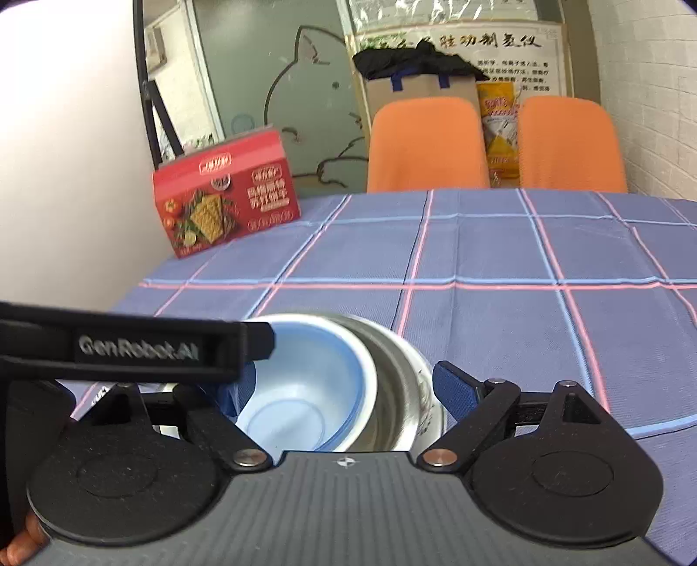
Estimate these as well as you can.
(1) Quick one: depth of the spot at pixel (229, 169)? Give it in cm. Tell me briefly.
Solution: 46.0 cm from the camera.
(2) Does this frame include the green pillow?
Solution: no
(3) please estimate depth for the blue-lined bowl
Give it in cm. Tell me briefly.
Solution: Close to 19.5 cm.
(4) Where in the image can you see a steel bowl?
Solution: (401, 383)
